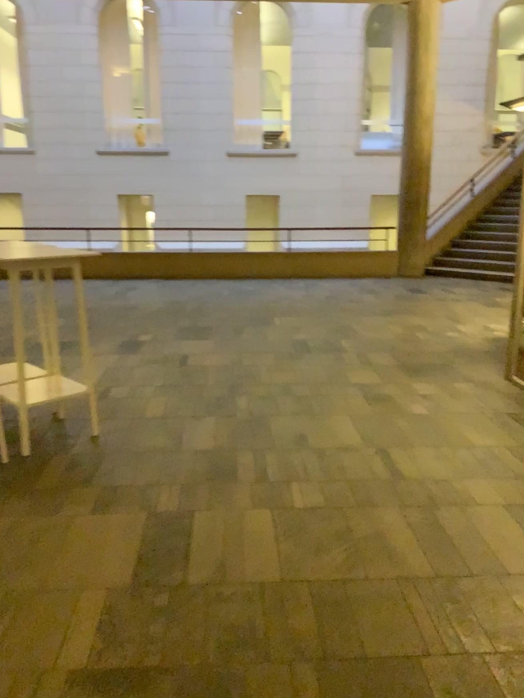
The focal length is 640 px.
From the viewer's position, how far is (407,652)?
87.3 inches

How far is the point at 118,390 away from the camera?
196 inches

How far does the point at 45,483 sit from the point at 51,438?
0.65 m

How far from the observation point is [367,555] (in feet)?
9.20

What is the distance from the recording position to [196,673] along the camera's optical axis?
2.12 metres

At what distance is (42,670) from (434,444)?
8.67ft

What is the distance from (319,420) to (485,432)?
3.55 ft

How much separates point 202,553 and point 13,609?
788 millimetres

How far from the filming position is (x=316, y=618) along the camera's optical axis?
2394mm

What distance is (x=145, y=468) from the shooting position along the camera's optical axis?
3.66 meters

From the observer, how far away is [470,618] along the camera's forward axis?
2395 mm

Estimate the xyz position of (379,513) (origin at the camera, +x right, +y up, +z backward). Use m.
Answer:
(0.58, -0.81, -3.16)

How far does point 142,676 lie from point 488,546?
1600 millimetres

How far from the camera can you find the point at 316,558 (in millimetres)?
2788

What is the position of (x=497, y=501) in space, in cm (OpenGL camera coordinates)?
(120, -78, -329)

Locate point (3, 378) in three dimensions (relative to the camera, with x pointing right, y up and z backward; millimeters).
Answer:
(-1642, -188, -4097)

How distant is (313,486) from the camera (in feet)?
11.4

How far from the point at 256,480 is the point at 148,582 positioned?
1.04 meters
